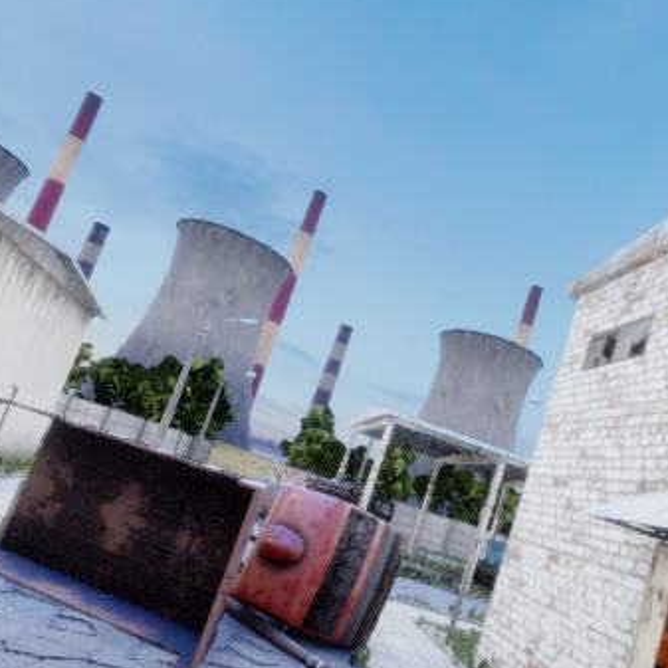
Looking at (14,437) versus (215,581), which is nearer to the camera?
(215,581)

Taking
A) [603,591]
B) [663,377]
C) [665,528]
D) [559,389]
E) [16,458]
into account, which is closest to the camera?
[665,528]

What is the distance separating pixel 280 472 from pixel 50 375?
12540 mm

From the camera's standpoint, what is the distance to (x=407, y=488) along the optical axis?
206ft

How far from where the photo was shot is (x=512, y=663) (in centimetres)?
1392

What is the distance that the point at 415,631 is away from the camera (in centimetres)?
1878

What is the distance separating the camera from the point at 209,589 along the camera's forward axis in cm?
1227

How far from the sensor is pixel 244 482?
10176mm

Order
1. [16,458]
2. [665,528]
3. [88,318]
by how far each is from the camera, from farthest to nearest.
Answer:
[88,318], [16,458], [665,528]

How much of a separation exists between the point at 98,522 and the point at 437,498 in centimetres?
5189

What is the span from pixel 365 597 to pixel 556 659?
443 cm

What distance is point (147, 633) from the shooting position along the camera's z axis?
1121 cm

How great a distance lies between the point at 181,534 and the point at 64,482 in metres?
3.13

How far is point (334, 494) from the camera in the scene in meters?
36.5

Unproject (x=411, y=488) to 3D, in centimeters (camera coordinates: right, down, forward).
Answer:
(806, 1596, 6281)

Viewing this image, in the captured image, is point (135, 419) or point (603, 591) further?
point (135, 419)

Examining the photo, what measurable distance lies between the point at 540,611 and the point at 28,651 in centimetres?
1017

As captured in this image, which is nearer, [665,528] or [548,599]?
[665,528]

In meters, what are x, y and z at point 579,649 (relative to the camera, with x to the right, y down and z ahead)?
(4.92, 6.35, 11.56)

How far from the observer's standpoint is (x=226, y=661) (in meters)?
11.1

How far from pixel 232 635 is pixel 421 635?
804 cm

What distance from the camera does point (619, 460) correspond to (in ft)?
42.0

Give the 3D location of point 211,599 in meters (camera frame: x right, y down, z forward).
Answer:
(-2.29, 5.15, 12.19)
